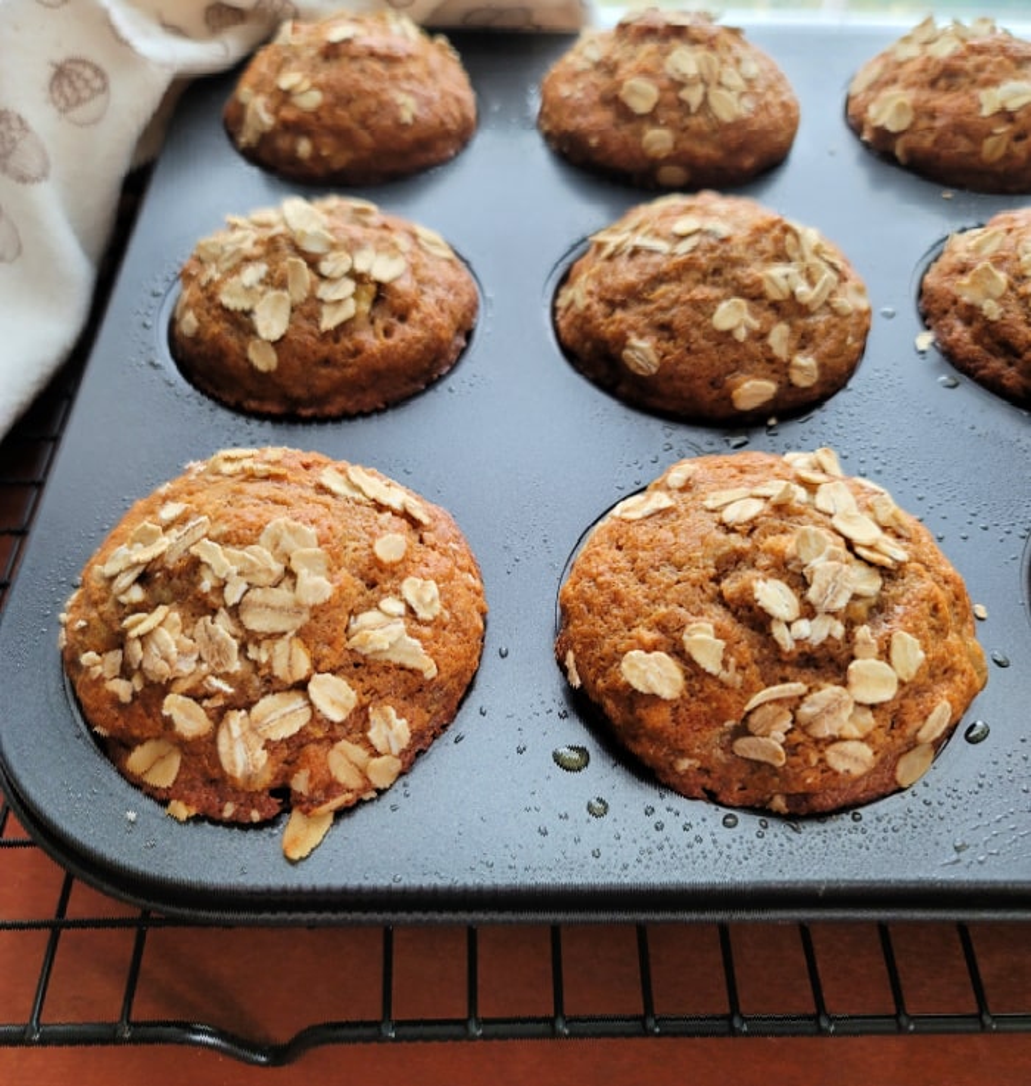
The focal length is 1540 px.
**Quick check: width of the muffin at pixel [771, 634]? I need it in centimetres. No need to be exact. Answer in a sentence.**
A gripper closing on the muffin at pixel [771, 634] needs an opening of about 7 centimetres.

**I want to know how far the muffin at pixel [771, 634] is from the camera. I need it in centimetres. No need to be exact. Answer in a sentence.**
From the viewpoint of this photo, the muffin at pixel [771, 634] is 25 centimetres away.

